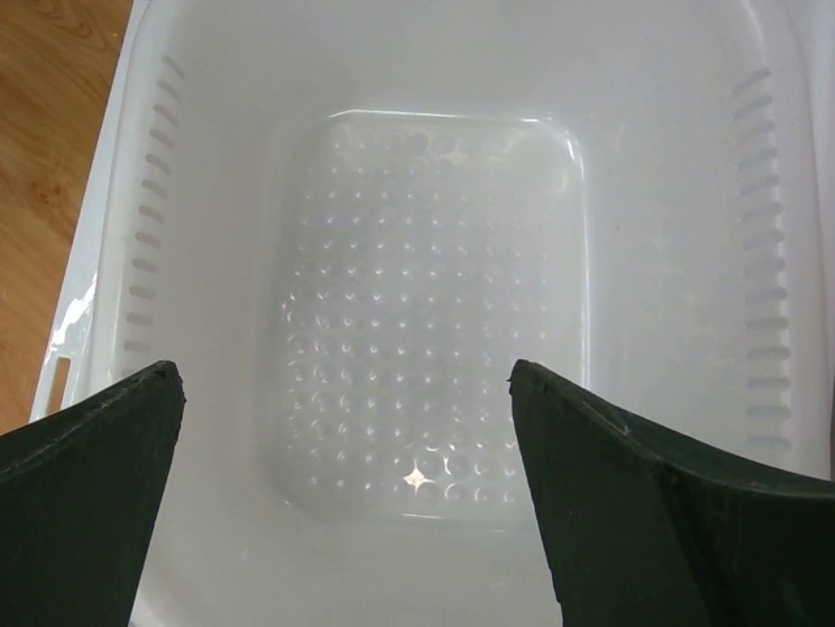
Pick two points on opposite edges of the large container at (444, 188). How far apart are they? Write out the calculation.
Real size: about 31.7 cm
Edges: (61, 313), (826, 310)
Size in the image = sqrt((826 - 61)^2 + (313 - 310)^2) = 765 px
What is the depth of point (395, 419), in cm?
36.6
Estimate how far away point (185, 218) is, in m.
0.279
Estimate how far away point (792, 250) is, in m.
0.227
